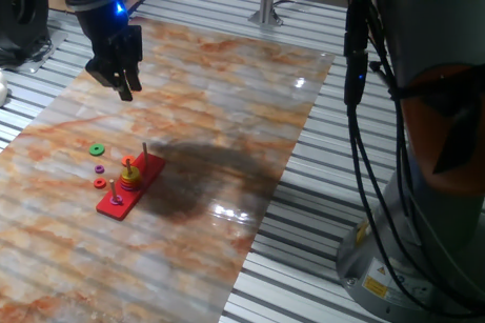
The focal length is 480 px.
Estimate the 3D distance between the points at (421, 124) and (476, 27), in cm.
10.0
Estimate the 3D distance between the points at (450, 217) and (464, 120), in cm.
12.2
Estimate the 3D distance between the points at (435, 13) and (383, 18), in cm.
5.9
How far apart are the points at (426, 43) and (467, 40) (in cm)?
3.4
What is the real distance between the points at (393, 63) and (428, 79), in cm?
4.5
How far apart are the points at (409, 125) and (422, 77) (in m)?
0.053
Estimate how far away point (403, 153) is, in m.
0.539
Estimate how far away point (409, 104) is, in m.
0.497
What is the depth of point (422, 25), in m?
0.458
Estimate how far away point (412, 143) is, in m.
0.510
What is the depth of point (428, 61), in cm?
46.7
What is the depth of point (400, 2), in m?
0.462
